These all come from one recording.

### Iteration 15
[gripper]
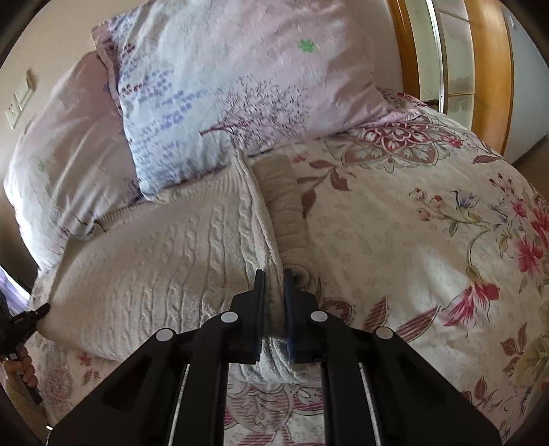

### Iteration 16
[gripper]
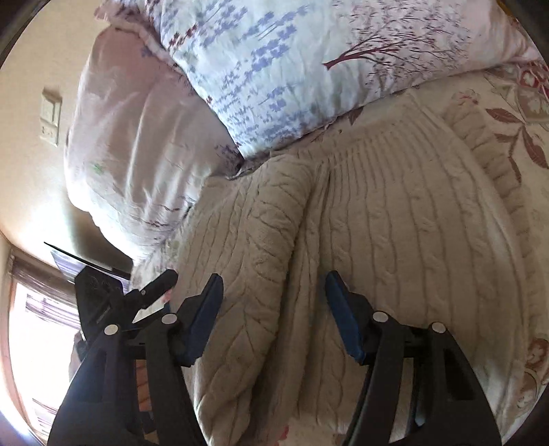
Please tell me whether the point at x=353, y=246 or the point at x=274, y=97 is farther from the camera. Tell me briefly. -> It's the point at x=274, y=97.
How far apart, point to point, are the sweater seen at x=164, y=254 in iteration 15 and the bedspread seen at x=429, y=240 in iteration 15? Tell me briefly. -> I'd say 21.8 cm.
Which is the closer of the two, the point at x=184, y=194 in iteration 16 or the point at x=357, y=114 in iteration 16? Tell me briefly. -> Going with the point at x=357, y=114 in iteration 16.
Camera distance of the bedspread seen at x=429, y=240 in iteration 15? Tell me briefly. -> 12.8 cm from the camera.
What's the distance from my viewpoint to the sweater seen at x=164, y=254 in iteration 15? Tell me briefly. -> Around 16.8 cm.
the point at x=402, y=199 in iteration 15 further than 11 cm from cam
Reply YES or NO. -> YES
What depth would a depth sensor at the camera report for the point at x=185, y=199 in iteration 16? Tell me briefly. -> Around 32.6 cm.
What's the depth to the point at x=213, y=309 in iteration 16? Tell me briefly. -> Roughly 9.9 cm from the viewpoint.
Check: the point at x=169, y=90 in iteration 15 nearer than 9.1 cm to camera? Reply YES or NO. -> NO
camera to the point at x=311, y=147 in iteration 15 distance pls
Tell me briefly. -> Roughly 26.7 cm.
